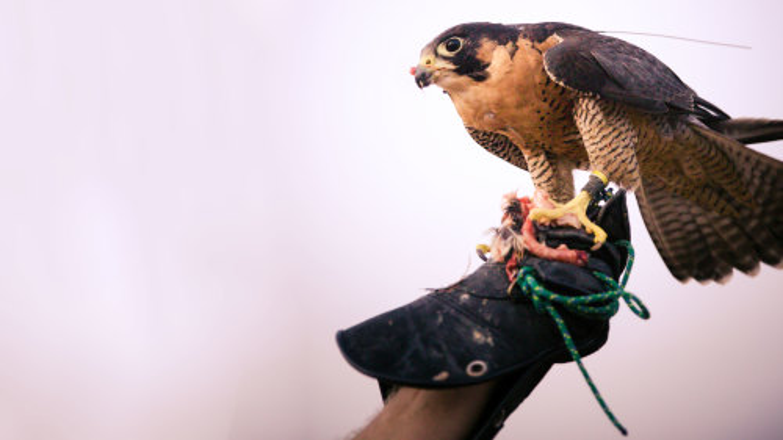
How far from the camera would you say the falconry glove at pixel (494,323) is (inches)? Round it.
14 inches
